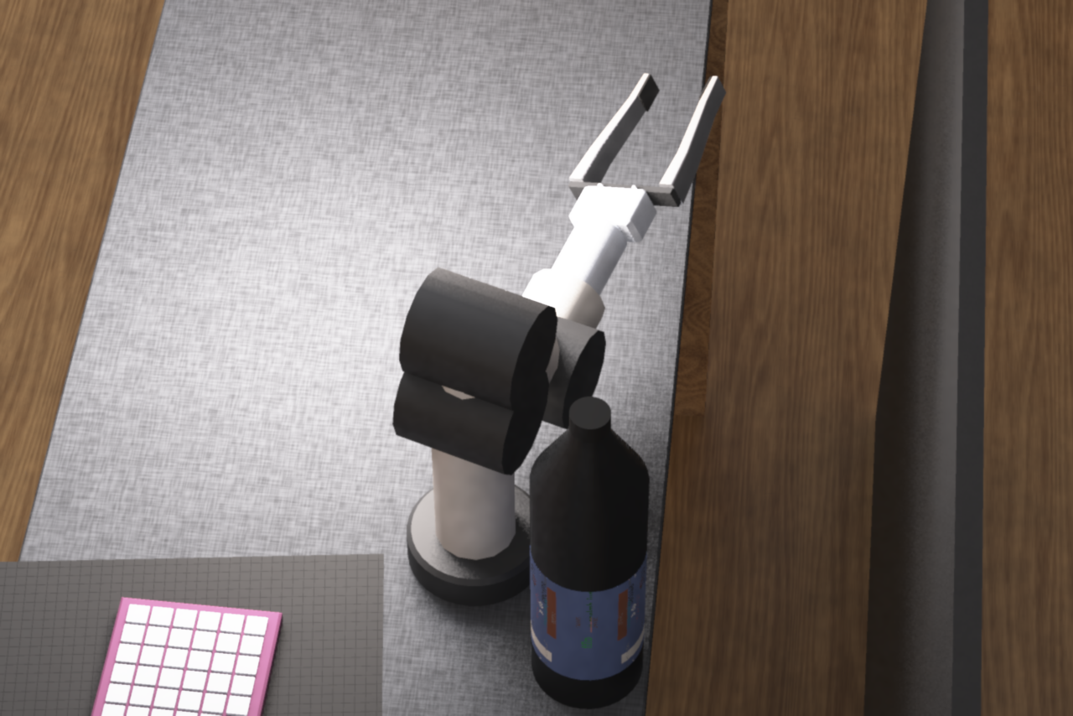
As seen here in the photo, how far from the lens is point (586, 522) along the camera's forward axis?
2.21 m

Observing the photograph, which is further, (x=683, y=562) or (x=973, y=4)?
(x=683, y=562)

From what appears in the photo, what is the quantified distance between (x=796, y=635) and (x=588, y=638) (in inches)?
48.66

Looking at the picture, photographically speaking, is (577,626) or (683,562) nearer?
(577,626)

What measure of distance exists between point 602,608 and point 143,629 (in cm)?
38.3

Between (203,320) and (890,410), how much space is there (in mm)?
969

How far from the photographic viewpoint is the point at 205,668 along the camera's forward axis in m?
2.40

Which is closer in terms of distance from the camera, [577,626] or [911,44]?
[577,626]

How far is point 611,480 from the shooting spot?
7.239 ft

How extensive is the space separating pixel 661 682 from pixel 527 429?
119.1cm

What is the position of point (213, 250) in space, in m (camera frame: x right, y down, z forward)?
(-0.285, -0.095, 2.708)

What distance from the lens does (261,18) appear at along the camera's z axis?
2.90 m

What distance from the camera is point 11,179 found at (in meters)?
4.00

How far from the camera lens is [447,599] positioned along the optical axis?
8.051 feet

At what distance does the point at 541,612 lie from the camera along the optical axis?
2327mm

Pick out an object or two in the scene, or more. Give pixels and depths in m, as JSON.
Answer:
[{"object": "bottle", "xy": [588, 562], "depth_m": 2.247}]

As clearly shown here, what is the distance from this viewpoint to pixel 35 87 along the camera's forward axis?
4107 millimetres

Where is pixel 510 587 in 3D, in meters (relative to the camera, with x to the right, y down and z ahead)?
(-0.020, 0.183, 2.447)
